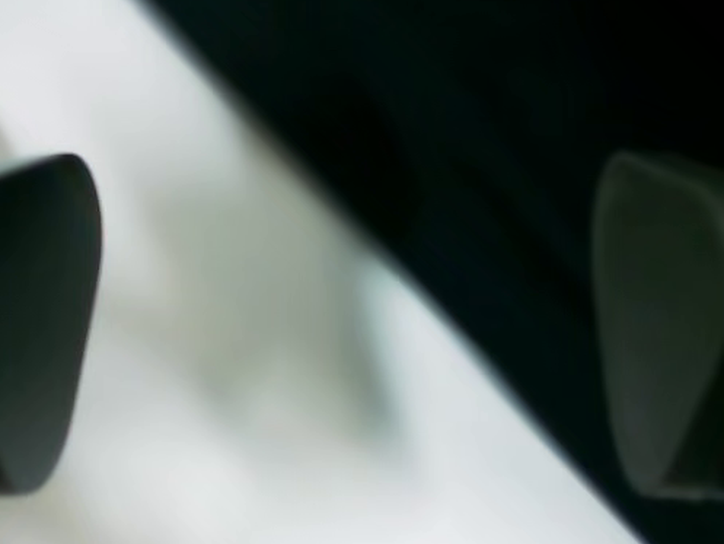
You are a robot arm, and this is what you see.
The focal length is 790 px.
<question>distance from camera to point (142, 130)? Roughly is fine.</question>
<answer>Its depth is about 16 centimetres.</answer>
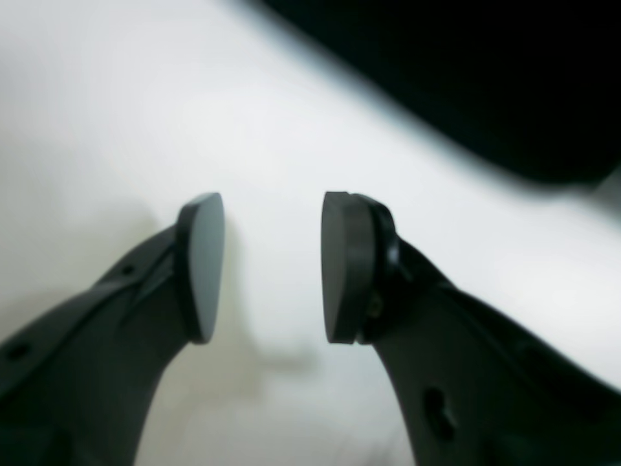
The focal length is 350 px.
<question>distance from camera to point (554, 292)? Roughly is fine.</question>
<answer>Its depth is about 21 centimetres.</answer>
